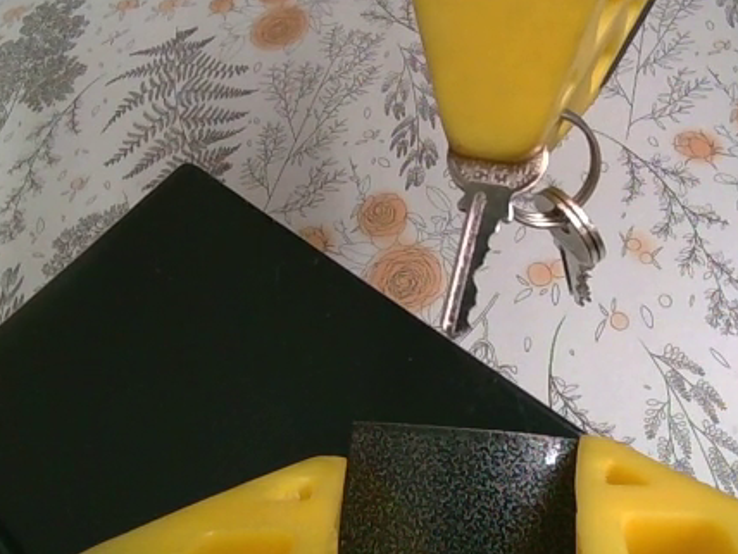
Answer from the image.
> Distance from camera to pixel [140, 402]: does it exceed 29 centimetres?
No.
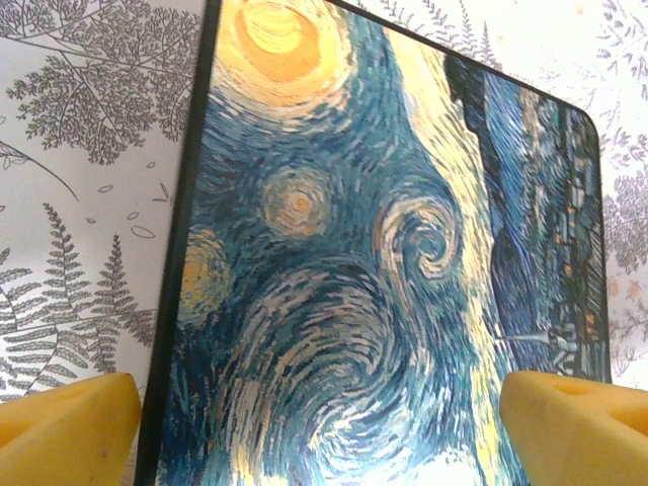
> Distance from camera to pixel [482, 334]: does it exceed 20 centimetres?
No.
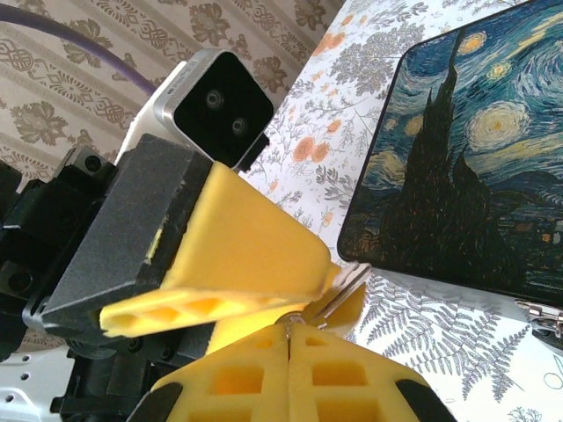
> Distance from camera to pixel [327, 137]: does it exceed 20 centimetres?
Yes.
